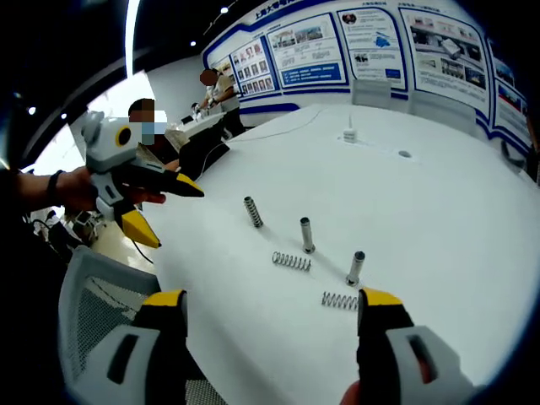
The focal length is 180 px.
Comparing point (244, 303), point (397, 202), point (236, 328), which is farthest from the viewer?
point (397, 202)

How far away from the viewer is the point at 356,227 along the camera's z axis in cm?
24.6

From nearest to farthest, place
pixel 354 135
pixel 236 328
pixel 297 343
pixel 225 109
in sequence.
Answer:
pixel 297 343
pixel 236 328
pixel 354 135
pixel 225 109

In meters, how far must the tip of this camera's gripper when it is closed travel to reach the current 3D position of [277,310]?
0.08

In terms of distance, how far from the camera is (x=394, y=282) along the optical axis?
0.17m

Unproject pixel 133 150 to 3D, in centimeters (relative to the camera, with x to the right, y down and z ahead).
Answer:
(-19.4, -8.1, 18.1)

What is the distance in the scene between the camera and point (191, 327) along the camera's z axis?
0.18 m

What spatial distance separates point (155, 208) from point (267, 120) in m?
3.22

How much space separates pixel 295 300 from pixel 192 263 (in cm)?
18.1

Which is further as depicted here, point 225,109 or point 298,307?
point 225,109

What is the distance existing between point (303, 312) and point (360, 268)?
8.1cm

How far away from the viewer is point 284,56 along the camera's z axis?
1.90 meters

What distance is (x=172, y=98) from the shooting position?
123.11 inches

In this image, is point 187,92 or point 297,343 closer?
point 297,343

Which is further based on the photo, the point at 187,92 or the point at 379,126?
the point at 187,92

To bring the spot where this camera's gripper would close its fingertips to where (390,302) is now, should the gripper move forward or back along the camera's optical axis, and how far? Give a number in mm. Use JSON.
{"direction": "back", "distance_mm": 55}

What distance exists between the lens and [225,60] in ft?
8.76

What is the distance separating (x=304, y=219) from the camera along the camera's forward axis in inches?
8.18

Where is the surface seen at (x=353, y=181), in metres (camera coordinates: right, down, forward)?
(0.159, -0.054, 0.327)

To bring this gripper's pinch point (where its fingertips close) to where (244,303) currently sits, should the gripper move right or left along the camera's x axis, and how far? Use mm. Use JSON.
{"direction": "left", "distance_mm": 41}

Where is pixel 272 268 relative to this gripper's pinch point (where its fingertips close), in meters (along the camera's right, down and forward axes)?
(-0.005, 0.019, 0.105)

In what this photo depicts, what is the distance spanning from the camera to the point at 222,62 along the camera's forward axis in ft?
9.07

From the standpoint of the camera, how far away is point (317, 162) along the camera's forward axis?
415mm

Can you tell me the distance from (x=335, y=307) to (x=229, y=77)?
13.708ft

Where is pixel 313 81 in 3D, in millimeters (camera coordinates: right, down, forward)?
(554, -1764, 1951)

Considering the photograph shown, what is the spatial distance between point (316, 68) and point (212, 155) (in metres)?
2.20

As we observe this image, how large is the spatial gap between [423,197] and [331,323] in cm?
28.0
